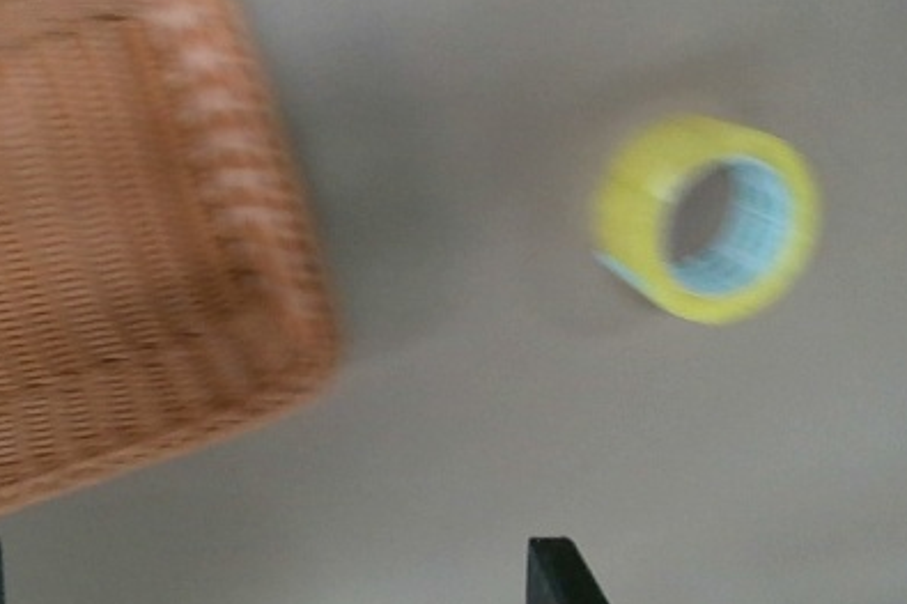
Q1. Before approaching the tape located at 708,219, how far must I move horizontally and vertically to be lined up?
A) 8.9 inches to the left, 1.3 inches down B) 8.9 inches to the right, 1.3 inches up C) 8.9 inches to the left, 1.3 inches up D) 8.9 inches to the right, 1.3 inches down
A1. B

